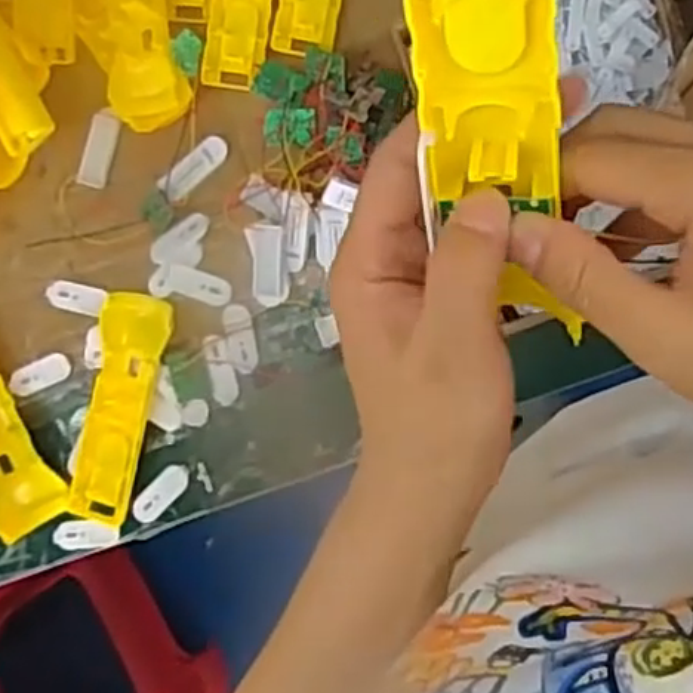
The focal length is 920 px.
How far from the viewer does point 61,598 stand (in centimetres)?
124.5

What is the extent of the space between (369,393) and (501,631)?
3.20 inches

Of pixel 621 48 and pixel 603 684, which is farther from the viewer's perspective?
pixel 621 48

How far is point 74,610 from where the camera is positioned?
1.256m

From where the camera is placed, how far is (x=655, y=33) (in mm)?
527

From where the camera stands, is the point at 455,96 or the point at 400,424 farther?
the point at 400,424

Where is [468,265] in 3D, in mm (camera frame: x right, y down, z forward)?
(37, -25, 272)

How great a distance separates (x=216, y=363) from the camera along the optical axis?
26.46 inches

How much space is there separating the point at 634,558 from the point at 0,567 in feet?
1.768

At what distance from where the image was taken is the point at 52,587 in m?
1.249

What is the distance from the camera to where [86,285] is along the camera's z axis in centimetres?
68.6

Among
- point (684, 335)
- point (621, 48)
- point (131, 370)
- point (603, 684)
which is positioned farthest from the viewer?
point (131, 370)

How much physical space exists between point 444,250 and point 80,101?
18.43 inches

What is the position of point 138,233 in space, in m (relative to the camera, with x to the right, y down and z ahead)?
(-0.149, -0.084, 0.674)

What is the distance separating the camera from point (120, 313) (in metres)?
0.661

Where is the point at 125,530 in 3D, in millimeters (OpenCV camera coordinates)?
(-154, 125, 697)

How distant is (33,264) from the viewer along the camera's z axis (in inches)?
27.46

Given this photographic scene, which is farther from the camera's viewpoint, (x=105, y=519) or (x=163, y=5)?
(x=105, y=519)

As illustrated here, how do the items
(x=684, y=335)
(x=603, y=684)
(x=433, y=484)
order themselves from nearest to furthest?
(x=603, y=684) < (x=684, y=335) < (x=433, y=484)

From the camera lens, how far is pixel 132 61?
0.616 meters

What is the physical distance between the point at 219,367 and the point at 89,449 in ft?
0.350

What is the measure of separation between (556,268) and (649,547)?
11.8 centimetres

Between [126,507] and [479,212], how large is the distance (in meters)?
0.484
